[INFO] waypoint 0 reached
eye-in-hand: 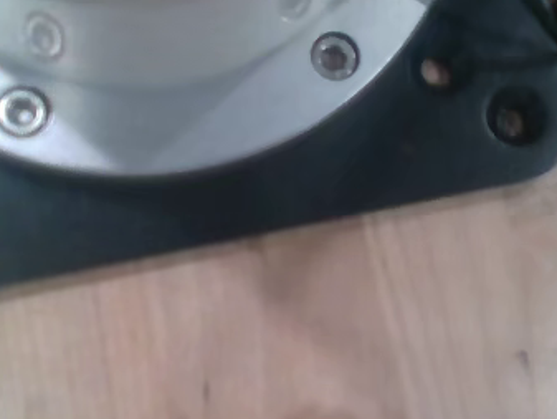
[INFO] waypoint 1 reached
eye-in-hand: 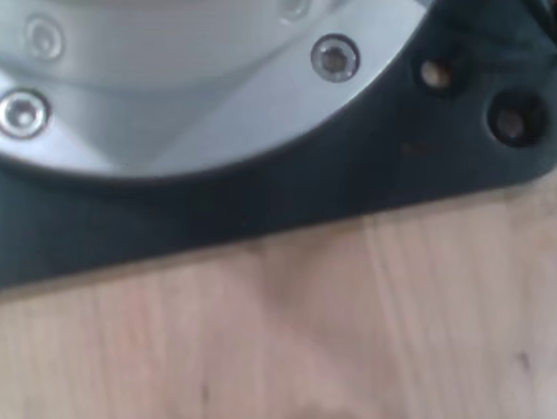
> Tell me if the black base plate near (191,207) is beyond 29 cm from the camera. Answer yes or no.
No
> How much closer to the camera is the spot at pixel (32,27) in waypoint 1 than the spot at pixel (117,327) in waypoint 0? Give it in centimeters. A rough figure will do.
3
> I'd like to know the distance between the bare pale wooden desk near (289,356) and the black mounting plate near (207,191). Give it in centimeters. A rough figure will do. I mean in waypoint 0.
3
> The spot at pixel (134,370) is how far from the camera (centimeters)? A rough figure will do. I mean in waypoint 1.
18
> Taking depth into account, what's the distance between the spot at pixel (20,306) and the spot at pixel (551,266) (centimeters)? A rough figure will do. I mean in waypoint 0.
10
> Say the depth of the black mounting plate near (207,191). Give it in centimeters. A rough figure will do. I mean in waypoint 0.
18
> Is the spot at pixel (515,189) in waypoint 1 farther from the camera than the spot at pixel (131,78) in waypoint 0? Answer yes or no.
Yes
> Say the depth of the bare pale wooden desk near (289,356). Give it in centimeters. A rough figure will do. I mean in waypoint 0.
19
